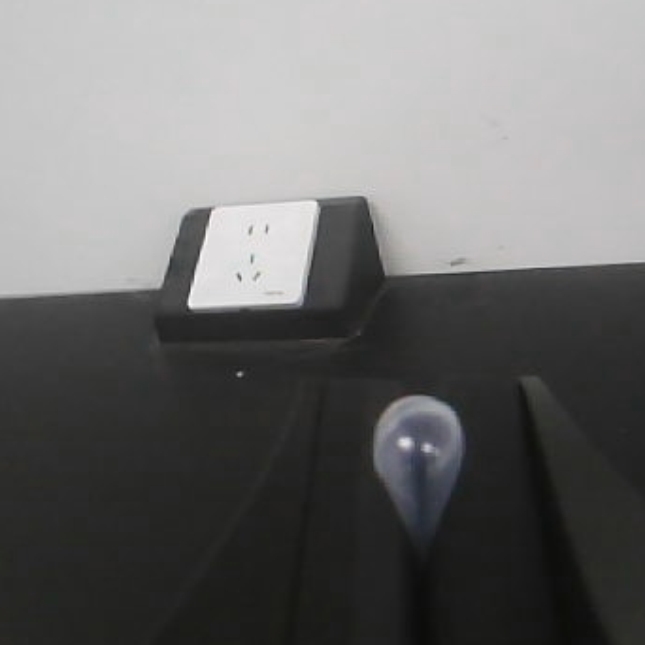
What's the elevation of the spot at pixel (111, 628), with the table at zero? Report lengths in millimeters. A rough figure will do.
0 millimetres.
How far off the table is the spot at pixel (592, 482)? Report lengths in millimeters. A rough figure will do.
231 millimetres.
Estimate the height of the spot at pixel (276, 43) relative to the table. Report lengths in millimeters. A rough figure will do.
183 millimetres.
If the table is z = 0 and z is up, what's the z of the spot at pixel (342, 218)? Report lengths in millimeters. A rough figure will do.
58 millimetres.
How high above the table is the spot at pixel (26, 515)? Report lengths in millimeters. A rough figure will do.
0 millimetres.
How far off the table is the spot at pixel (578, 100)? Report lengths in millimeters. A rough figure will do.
120 millimetres.
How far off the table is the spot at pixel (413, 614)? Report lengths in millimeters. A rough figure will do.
231 millimetres.
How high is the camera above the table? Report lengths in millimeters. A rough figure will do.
295 millimetres.
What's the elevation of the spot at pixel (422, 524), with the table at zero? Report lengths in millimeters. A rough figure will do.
231 millimetres.
